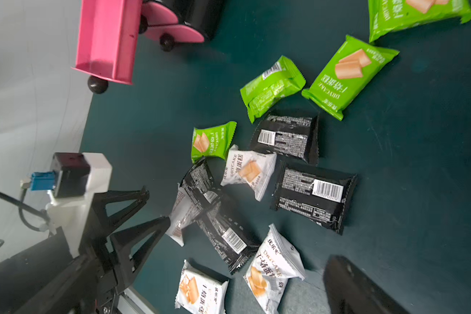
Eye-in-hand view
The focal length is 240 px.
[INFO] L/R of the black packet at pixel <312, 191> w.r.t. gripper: right
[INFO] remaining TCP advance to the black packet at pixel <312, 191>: 140 millimetres
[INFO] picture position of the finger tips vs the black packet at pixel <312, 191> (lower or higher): lower
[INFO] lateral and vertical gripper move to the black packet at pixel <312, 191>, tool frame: 110 millimetres right, 72 millimetres down
